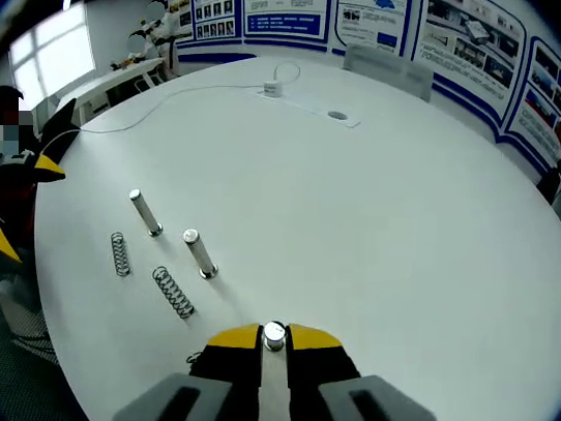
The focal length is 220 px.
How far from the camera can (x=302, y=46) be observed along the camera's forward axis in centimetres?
183.5

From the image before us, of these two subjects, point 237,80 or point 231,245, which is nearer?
point 231,245

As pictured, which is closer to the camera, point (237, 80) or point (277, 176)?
point (277, 176)

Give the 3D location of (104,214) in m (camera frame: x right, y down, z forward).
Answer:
(-0.236, 0.002, 0.223)

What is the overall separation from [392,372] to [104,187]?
42.9cm

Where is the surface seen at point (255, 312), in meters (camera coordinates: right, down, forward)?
(-0.020, 0.084, 0.164)

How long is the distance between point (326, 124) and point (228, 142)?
186 millimetres

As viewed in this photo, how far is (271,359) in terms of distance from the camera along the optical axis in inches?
5.46

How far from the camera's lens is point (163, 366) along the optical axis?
0.124 metres

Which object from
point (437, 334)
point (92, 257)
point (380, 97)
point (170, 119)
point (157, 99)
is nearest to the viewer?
point (437, 334)

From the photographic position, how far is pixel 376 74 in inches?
30.97

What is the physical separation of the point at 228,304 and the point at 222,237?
7.0cm

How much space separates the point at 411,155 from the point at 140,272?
1.457 feet

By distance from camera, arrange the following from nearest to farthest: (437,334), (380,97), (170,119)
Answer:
(437,334)
(170,119)
(380,97)

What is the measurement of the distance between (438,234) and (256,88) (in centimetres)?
53.6

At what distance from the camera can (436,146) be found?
39.1 cm

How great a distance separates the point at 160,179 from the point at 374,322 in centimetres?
30.3

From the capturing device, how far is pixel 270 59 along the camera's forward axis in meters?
0.878

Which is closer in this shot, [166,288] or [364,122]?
[166,288]

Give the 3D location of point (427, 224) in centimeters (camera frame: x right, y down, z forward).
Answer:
(19.0, 1.6, 23.5)

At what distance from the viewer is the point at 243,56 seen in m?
2.359

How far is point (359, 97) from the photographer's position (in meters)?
0.531

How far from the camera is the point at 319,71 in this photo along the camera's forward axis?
0.718 meters
